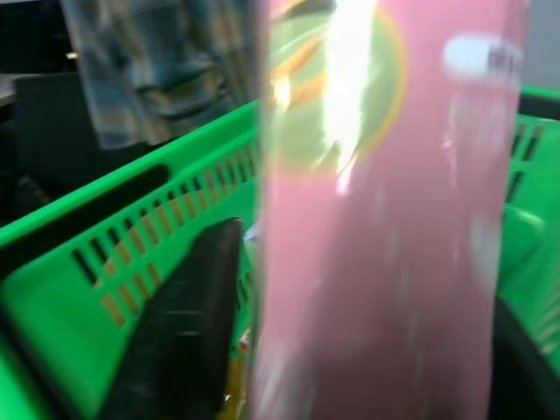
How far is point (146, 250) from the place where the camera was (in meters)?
0.259

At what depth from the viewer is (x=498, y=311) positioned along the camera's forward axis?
0.070 metres

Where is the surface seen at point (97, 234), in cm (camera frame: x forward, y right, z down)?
(23.0, -12.2, 1.6)

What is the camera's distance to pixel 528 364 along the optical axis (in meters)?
0.062

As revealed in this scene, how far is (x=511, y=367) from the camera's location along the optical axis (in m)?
0.064

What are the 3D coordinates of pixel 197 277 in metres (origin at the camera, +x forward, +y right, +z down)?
(0.071, -0.017, 0.014)

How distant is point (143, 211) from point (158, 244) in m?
0.030

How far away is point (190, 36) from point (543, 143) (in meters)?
0.447

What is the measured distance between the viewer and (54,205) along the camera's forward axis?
210mm

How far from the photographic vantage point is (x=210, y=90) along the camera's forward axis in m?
0.535

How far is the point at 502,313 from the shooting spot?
0.070 m

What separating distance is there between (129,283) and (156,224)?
0.047 metres

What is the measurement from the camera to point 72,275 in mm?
218

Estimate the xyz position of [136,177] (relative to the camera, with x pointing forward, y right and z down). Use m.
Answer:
(0.244, -0.101, -0.024)

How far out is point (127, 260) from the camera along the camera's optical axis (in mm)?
249

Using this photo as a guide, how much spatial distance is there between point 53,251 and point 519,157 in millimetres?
372
